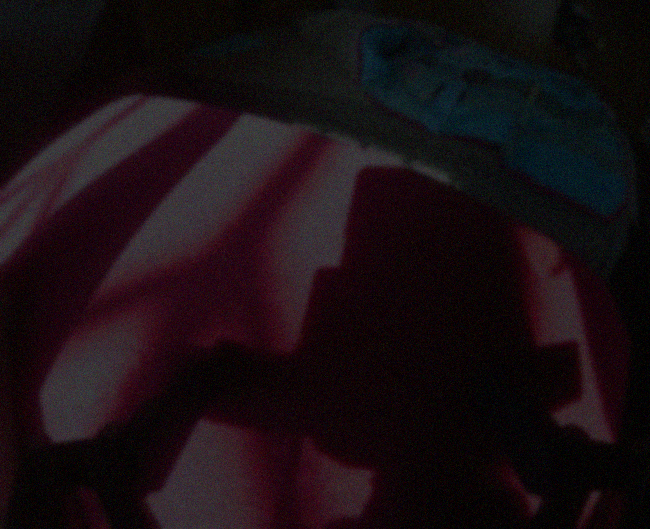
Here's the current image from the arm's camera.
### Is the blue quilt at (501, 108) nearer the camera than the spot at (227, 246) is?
No

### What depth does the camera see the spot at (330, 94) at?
Approx. 829 millimetres

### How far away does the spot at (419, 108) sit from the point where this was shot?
Approx. 688 millimetres

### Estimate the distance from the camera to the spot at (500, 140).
Approx. 592 millimetres

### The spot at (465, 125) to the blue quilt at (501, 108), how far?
Approx. 131 millimetres

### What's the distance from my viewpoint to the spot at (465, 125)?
Approx. 638 millimetres

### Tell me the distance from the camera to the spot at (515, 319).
Approx. 125 millimetres

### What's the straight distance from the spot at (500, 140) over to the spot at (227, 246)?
Approx. 676 millimetres

